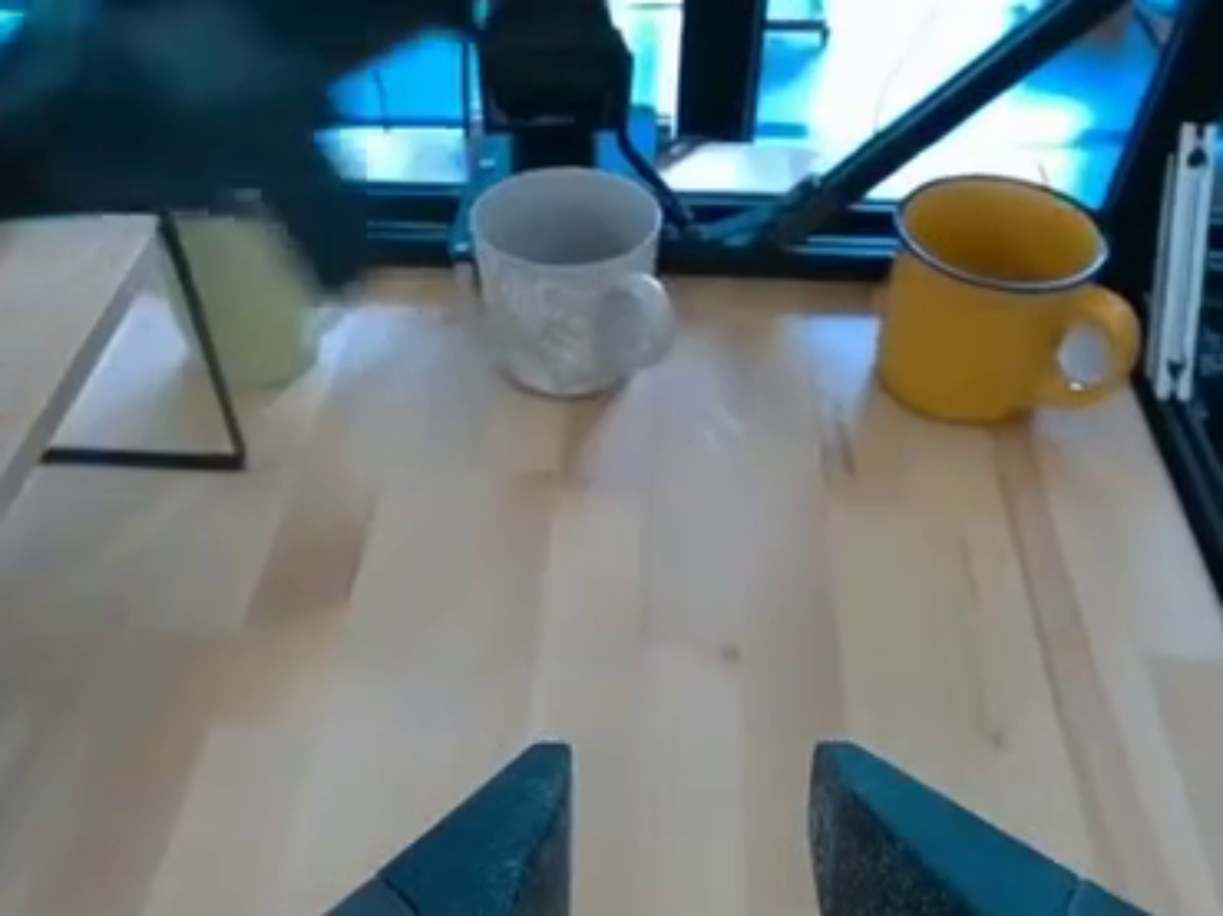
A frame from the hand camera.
How far should the jaws open to grab the grey-beige patterned coffee mug located at x=566, y=219? In mm, please.
approximately 94 mm
Can I get the width of the amber-yellow mug located at x=1009, y=338? In mm, please.
approximately 119 mm
the depth at the grey-beige patterned coffee mug located at x=566, y=219? In mm, please.
approximately 609 mm
Looking at this photo, what's the depth of the amber-yellow mug located at x=1009, y=338? In mm, please.
approximately 565 mm
